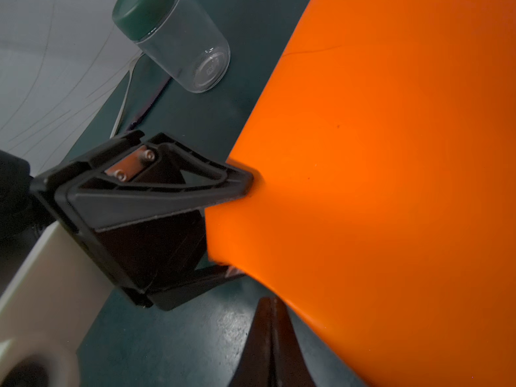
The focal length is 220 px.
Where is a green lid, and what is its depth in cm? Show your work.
Location: (140, 9)
Edges: (112, 16), (165, 16)
Span in pixels = 165 - 112 = 53 px
Real span: about 5.8 cm
Depth = focal length * real span / span in pixels = 220 * 5.8 / 53 = 24.1 cm
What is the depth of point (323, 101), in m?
0.12
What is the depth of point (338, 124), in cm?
10.8
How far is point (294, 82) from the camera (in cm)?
13.3
